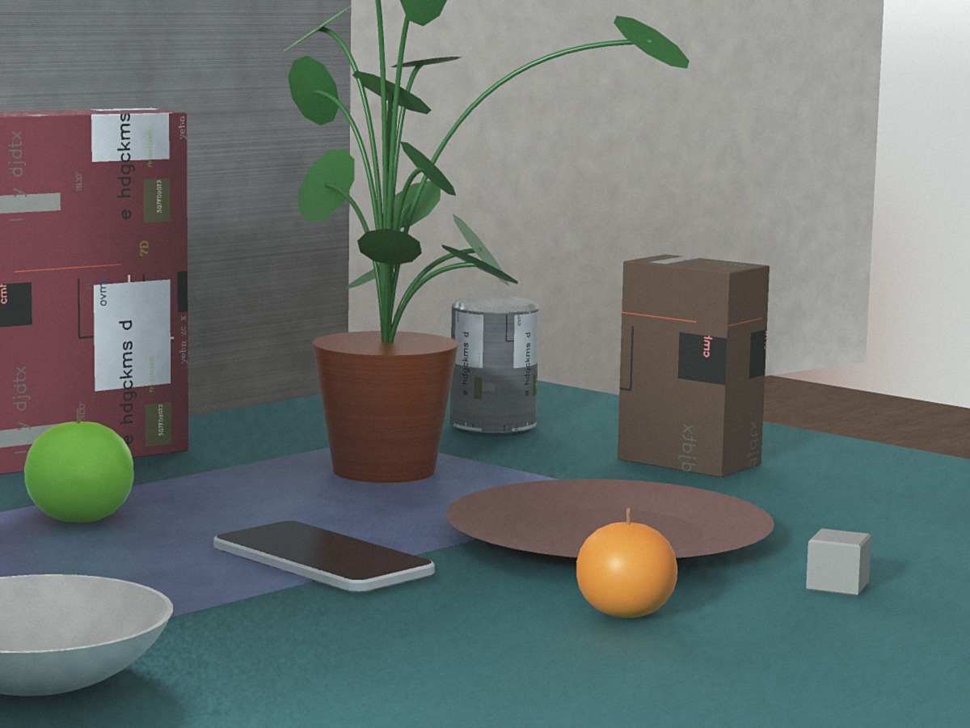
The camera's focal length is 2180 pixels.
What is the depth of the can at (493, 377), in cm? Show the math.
Physical size ≈ 11.9 cm
Edge pixels: (493, 436), (495, 295)
Size in the image = sqrt((495 - 493)^2 + (436 - 295)^2) = 141 px
Depth = focal length * physical size / size in the image = 2180 * 11.9 / 141 = 184.0 cm
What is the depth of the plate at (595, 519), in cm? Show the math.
Physical size ≈ 22.5 cm
Edge pixels: (448, 519), (772, 519)
Size in the image = 772 - 448 = 324 px
Depth = focal length * physical size / size in the image = 2180 * 22.5 / 324 = 151.4 cm
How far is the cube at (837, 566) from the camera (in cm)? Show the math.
Physical size ≈ 4.1 cm
Edge pixels: (835, 593), (842, 530)
Size in the image = sqrt((842 - 835)^2 + (593 - 530)^2) = 63 px
Depth = focal length * physical size / size in the image = 2180 * 4.1 / 63 = 141.9 cm
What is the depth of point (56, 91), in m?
1.97
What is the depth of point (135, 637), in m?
1.14
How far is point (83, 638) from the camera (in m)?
1.23
